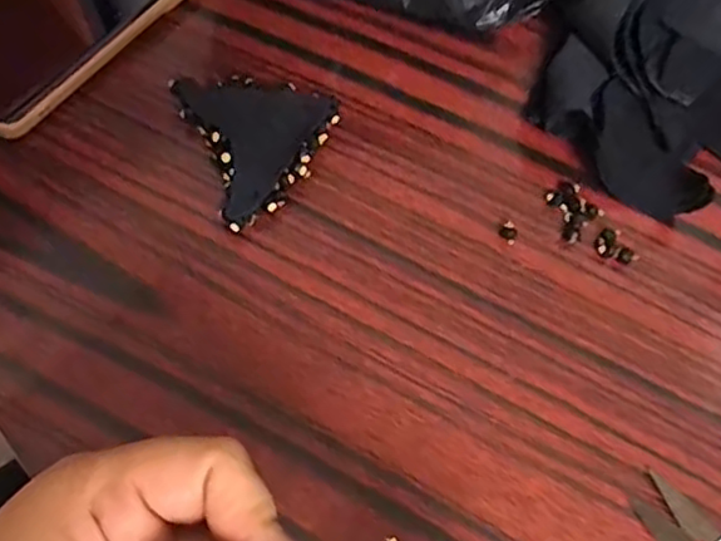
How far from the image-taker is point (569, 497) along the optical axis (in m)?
0.304

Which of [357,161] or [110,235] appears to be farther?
[357,161]

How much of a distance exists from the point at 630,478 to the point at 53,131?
12.02 inches

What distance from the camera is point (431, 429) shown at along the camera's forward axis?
311 mm

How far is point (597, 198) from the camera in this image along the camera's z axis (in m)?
0.365

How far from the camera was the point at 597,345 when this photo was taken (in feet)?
1.108

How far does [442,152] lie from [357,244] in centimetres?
6.6

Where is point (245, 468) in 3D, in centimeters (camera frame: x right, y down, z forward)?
(-2.9, 5.0, 18.2)

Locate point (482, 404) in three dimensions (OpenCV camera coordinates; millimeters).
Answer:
(51, 57, 318)

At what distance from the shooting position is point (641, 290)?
1.147 feet

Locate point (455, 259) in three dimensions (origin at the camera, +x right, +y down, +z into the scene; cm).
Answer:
(4.3, -0.5, 35.0)

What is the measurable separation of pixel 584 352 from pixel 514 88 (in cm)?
14.5

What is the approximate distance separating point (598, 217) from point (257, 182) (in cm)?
15.9

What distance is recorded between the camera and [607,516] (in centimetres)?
30.3

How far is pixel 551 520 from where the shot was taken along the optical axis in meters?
0.299

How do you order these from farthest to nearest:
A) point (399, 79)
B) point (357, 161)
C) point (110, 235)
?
point (399, 79) > point (357, 161) > point (110, 235)

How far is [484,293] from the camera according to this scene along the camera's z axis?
0.345 m

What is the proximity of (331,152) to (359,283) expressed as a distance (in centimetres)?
6.7

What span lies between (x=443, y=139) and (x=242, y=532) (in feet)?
0.823

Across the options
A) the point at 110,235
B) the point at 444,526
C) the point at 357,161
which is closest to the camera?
the point at 444,526

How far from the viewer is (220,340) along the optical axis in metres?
0.318

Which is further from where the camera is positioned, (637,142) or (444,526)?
(637,142)

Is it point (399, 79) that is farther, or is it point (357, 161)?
point (399, 79)
